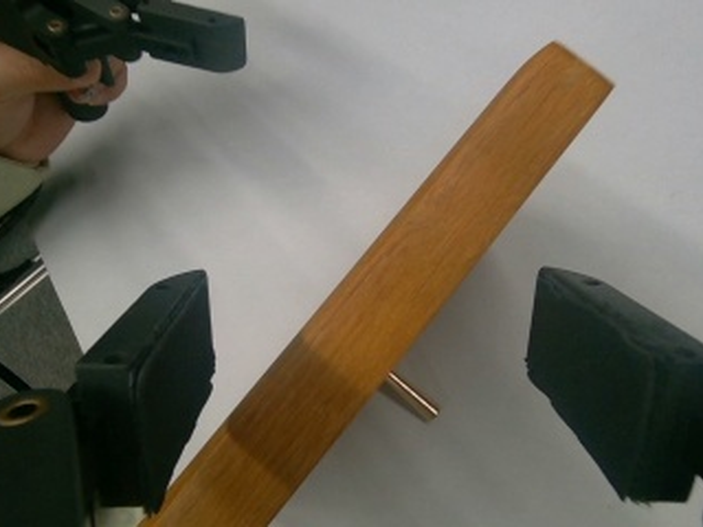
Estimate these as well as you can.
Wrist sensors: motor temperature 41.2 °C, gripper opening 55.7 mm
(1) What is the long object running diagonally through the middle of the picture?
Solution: It is a long piece of brown wood with a visible grain.
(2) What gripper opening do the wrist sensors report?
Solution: The reported gripper opening is 55.7 mm.
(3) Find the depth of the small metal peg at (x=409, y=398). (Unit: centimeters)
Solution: 20.6 cm
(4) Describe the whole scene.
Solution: A long brown piece of wood lies diagonally across a pale surface, with a short shiny metal rod sticking out from beside it. Two dark gripper jaws frame the view at the left and right. In the top left corner, a person's hand is holding a dark device.
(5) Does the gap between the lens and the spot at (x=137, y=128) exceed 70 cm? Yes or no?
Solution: No
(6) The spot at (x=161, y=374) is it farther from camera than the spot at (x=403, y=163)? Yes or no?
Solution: No
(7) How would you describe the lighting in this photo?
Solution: Dim and soft, with blurry shadows.
